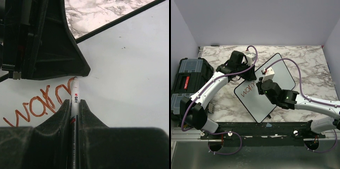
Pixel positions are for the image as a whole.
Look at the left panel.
Looking through the camera, the board located at (137, 63) is about 194 mm away.
Looking through the camera, the white marker located at (74, 92) is about 156 mm away.
Looking through the camera, the point at (113, 17) is about 455 mm away.
